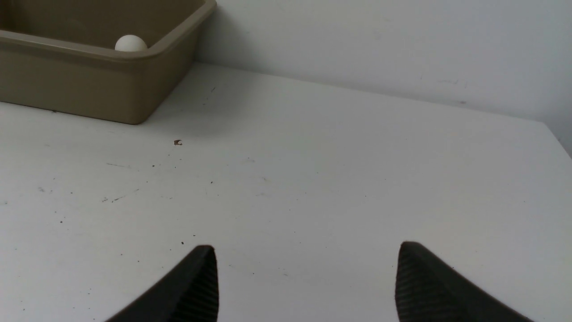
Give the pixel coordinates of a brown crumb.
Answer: [178, 142]
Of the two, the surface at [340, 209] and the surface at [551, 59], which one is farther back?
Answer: The surface at [551, 59]
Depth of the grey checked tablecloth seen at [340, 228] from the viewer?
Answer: Not in view
